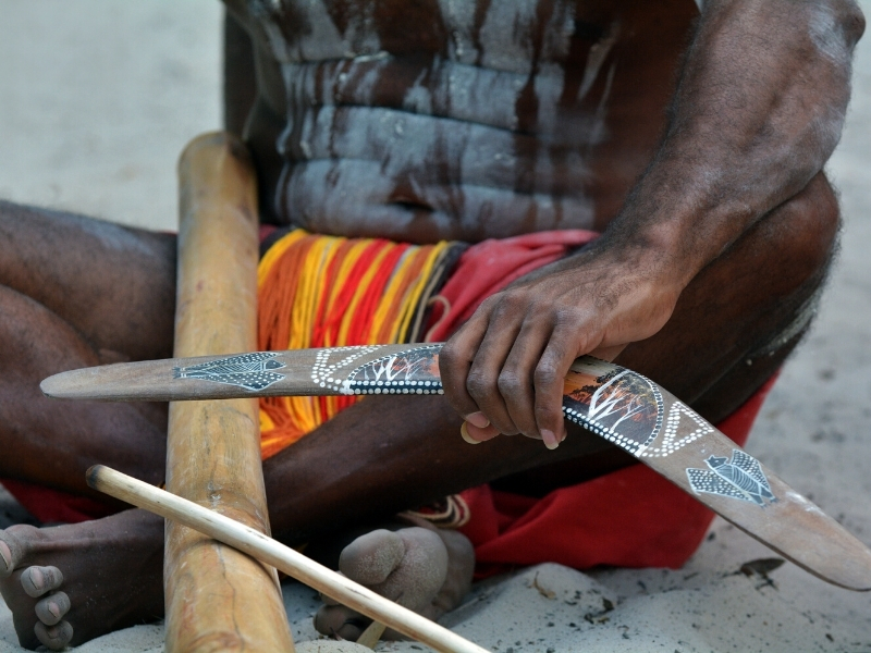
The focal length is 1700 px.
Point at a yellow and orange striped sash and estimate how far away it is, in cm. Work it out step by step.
Pixel: (335, 310)
Edge pixels: (261, 452), (388, 241)
Span in pixels = √((388 − 261)² + (452 − 241)²) = 246 px
Actual span ≈ 19.1 cm
Distance = focal length × actual span / span in pixels = 1700 × 19.1 / 246 = 132.0 cm
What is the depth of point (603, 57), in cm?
130.7
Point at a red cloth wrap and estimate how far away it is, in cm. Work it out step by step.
Pixel: (587, 507)
Edge pixels: (473, 246), (626, 566)
Span in pixels = √((626 − 473)² + (566 − 246)²) = 355 px
Actual span ≈ 26.8 cm
Distance = focal length × actual span / span in pixels = 1700 × 26.8 / 355 = 128.3 cm
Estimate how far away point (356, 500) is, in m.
1.193
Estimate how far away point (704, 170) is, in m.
1.103
